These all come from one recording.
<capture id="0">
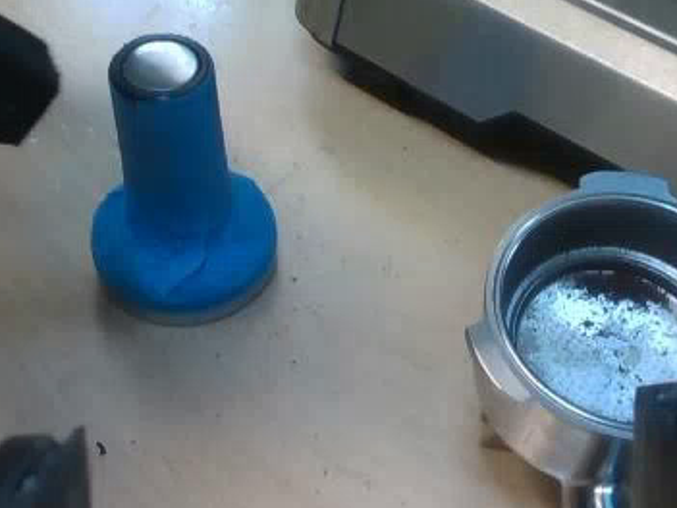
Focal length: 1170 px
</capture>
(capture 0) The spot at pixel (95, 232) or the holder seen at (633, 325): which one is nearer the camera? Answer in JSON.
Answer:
{"value": "holder seen at (633, 325)"}
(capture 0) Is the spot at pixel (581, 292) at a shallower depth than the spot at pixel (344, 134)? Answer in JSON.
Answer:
{"value": true}
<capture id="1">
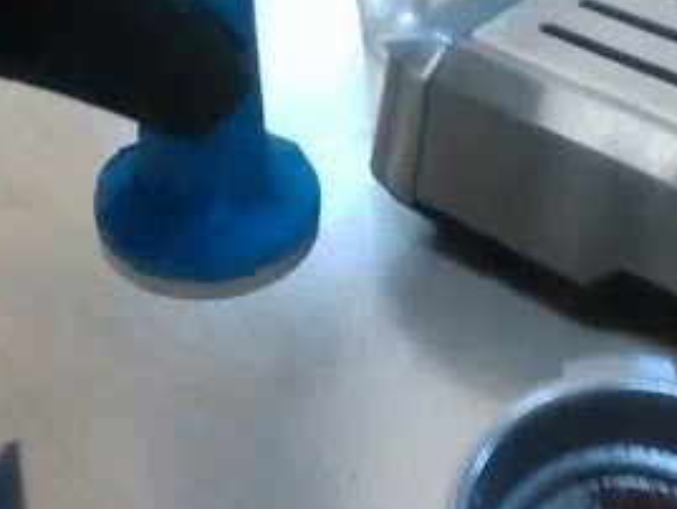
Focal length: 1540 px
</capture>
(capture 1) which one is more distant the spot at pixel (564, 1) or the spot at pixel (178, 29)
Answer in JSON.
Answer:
{"value": "spot at pixel (564, 1)"}
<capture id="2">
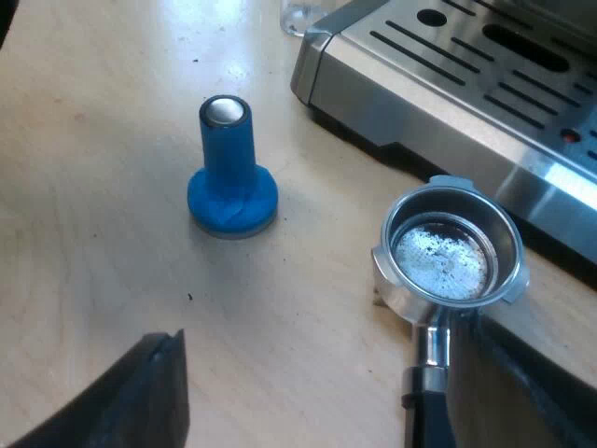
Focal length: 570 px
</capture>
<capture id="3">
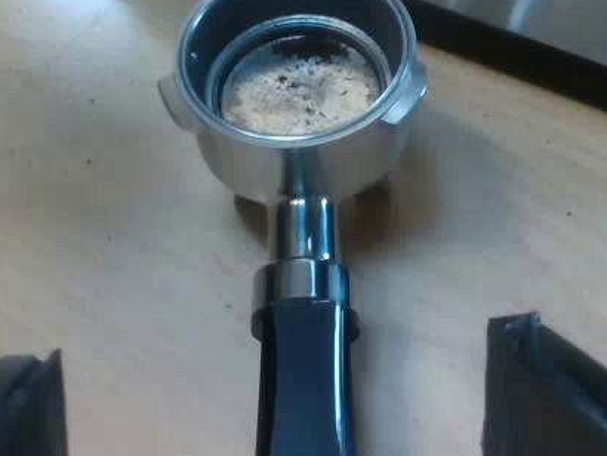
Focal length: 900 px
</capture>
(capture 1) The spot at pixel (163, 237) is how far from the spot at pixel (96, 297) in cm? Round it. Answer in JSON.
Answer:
{"value_cm": 9}
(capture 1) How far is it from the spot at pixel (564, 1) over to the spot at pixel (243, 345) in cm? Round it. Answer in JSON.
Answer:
{"value_cm": 12}
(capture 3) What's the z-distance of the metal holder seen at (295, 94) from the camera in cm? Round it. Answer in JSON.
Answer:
{"value_cm": 24}
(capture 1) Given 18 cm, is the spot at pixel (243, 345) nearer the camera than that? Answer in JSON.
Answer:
{"value": false}
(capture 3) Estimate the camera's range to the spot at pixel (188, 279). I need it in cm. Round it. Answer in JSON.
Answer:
{"value_cm": 26}
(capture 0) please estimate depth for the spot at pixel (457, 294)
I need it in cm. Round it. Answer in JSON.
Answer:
{"value_cm": 32}
